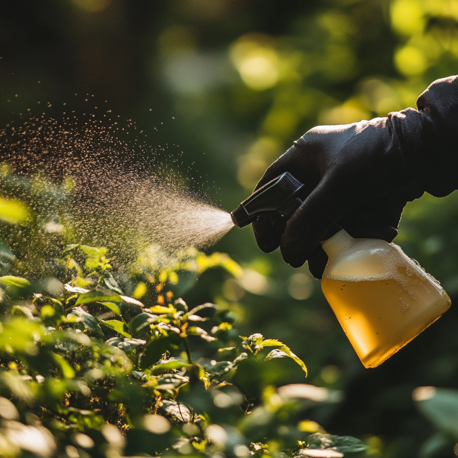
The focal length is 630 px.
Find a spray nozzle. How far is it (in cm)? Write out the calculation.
Position in the image: (270, 201)
Opposite edges: (232, 220), (302, 184)
Size in pixels = sqrt((302 - 232)^2 + (220 - 184)^2) = 79 px
True size ≈ 7.7 cm
Depth = focal length * true size / size in pixels = 630 * 7.7 / 79 = 61.4 cm
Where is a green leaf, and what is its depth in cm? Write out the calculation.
Position in the image: (335, 443)
Opposite edges: (306, 440), (367, 446)
Size in pixels = sqrt((367 - 306)^2 + (446 - 440)^2) = 61 px
True size ≈ 4.3 cm
Depth = focal length * true size / size in pixels = 630 * 4.3 / 61 = 44.4 cm
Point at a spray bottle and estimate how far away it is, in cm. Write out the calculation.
Position in the image: (360, 279)
Opposite edges: (259, 189), (420, 332)
Size in pixels = sqrt((420 - 259)^2 + (332 - 189)^2) = 215 px
True size ≈ 20.0 cm
Depth = focal length * true size / size in pixels = 630 * 20.0 / 215 = 58.6 cm
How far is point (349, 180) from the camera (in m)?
0.60
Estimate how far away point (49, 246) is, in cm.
57.5
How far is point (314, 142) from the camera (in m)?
0.64
